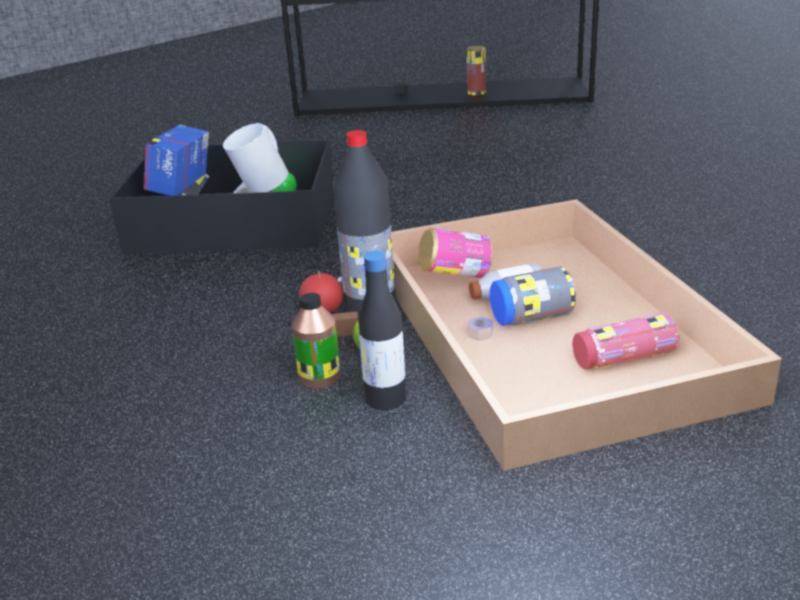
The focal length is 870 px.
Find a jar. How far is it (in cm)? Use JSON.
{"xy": [532, 296], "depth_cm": 136.7}
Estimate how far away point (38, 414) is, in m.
1.27
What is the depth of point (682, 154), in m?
2.06
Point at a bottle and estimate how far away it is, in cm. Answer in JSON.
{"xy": [381, 338], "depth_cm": 117.6}
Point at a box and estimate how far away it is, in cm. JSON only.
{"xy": [175, 160], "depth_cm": 171.1}
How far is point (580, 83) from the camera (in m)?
2.58
